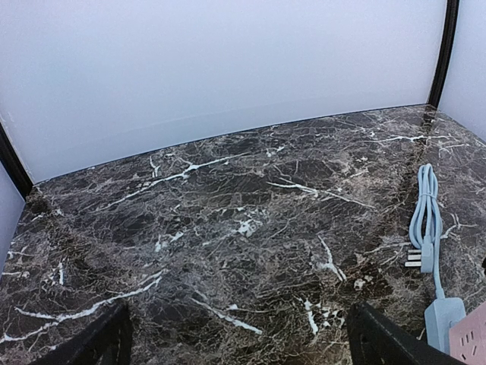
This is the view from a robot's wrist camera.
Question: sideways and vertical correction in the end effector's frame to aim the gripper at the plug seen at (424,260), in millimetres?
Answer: 215mm right, 92mm down

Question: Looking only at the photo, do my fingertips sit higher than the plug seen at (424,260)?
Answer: no

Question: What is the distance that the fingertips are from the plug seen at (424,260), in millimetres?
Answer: approximately 264mm

